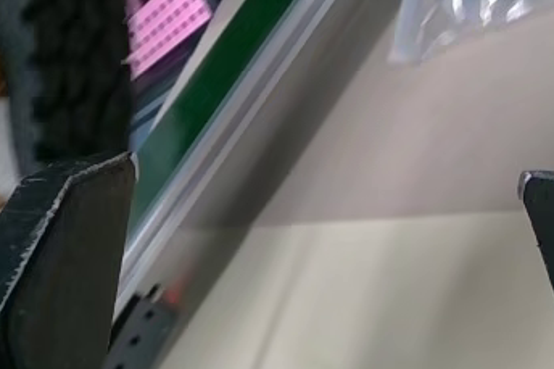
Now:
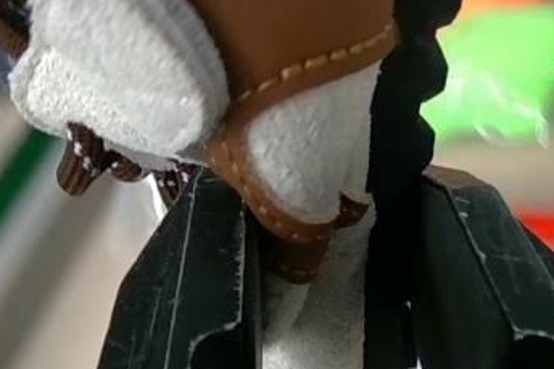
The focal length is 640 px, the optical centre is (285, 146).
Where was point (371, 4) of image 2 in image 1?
moved
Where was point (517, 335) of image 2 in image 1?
on the gripper
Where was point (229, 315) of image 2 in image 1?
on the gripper
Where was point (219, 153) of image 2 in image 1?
moved
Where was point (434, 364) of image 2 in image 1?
on the gripper
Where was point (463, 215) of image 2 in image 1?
on the gripper
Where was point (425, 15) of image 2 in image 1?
on the gripper
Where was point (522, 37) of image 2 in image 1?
out of view
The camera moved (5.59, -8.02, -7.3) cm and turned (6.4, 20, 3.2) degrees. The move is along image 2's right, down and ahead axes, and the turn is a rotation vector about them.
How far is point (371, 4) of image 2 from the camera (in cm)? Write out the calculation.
Match in image 1: it moved, so can't triangulate
Depth by eye ≈ 6.3 cm
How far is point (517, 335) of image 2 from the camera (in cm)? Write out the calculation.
Match in image 1: it moves with the camera, so can't triangulate
Depth by eye ≈ 6.2 cm
